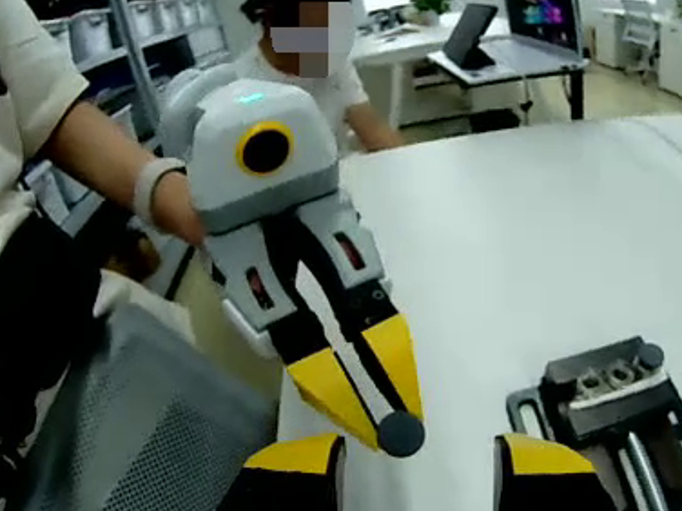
Query: Estimate the distance that separates the spot at (x=407, y=410) and the spot at (x=666, y=468). Use centimeters. Tell me briefly.
Result: 18.4 cm
Query: Estimate the distance that separates the spot at (x=599, y=448) and the spot at (x=481, y=265). Use centimeters. Tell me briefly.
Result: 23.0 cm
Query: Estimate the distance that separates the spot at (x=405, y=332) and the spot at (x=501, y=38). Use centimeters. Tell me briefly.
Result: 98.4 cm
Query: What's the distance to the spot at (x=405, y=332) from the camera position? Use centimeters. Tell me briefly.
Result: 16.1 cm from the camera.
Query: Is the spot at (x=666, y=468) more in the foreground than the spot at (x=501, y=38)? Reply YES or NO.
Result: YES
